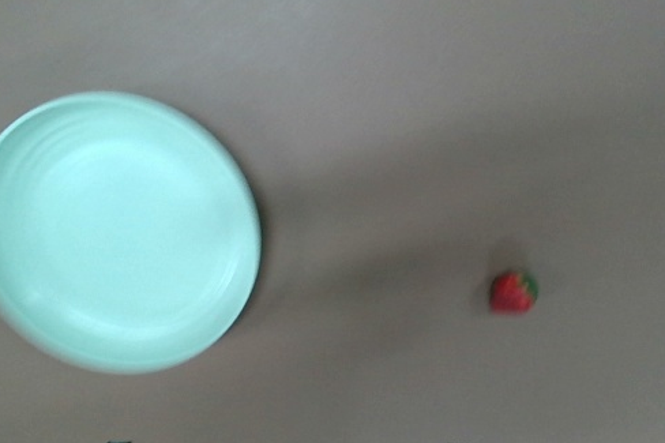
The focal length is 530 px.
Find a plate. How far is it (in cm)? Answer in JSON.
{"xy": [211, 195], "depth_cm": 37.3}
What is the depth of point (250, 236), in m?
0.37
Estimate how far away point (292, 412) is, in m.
0.44
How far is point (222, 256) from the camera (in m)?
0.39
